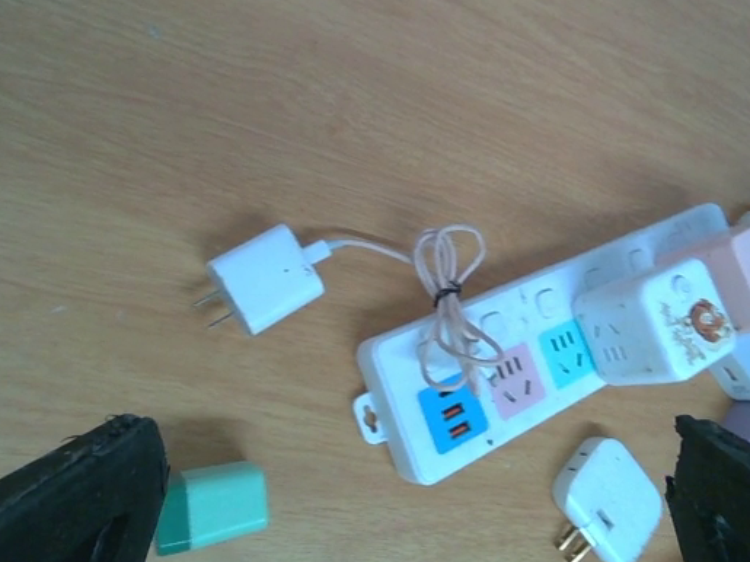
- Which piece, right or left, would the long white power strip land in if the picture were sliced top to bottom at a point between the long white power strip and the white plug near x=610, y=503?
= left
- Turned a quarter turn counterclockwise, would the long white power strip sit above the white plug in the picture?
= no
